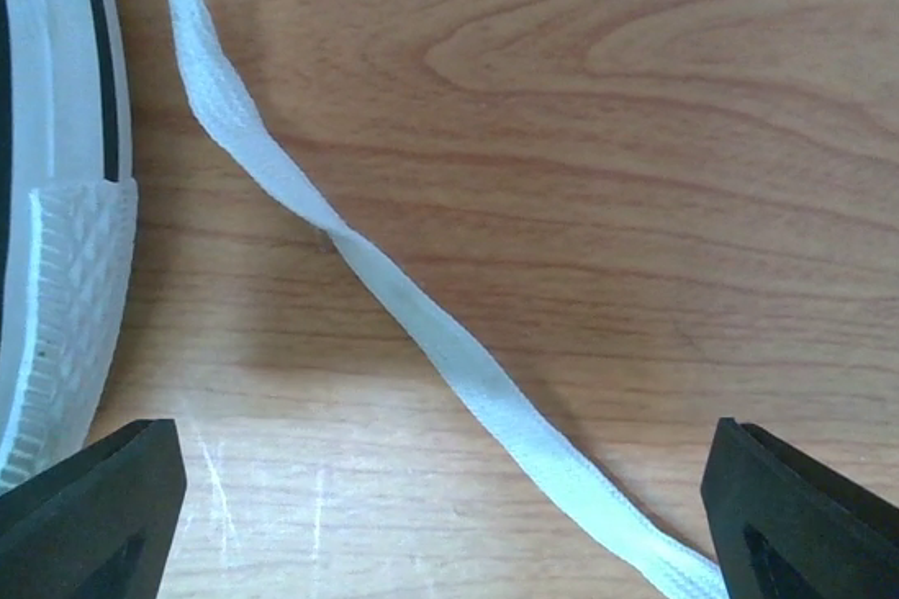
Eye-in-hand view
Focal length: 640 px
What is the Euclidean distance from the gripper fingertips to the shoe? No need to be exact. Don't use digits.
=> Seven centimetres.
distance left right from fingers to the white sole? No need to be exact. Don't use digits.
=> Five centimetres to the left.
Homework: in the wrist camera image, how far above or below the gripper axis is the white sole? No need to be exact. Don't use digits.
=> Three centimetres up.
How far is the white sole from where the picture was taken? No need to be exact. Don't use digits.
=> Nine centimetres.
